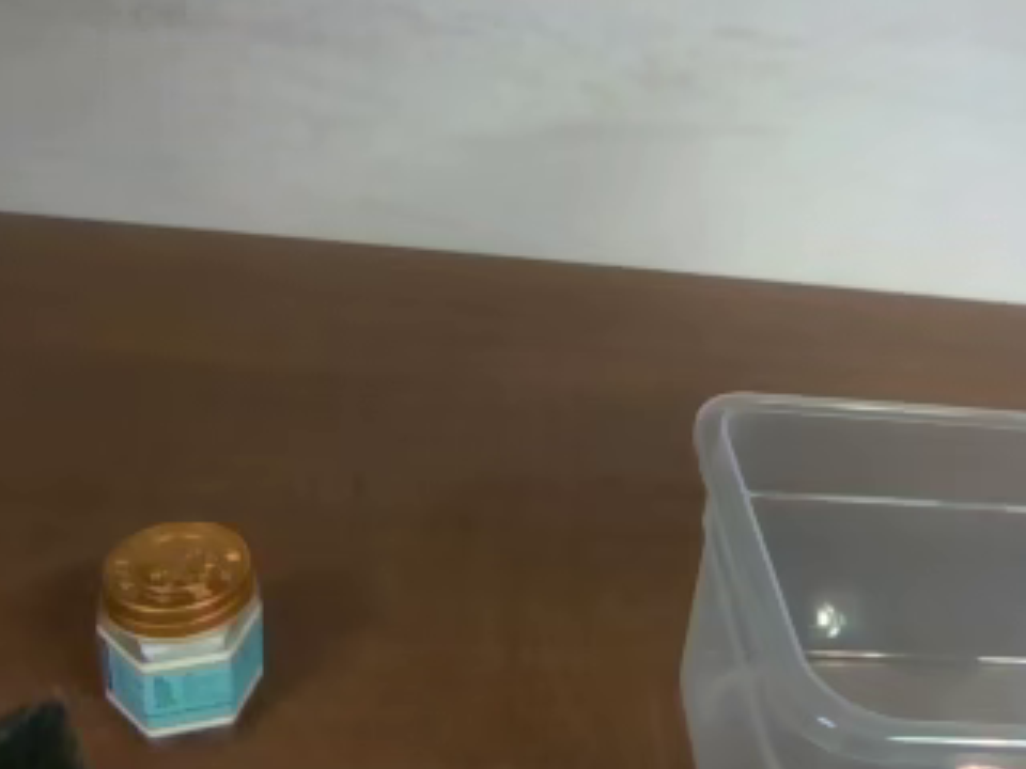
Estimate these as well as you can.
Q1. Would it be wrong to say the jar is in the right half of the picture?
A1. yes

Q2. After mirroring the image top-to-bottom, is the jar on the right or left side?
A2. left

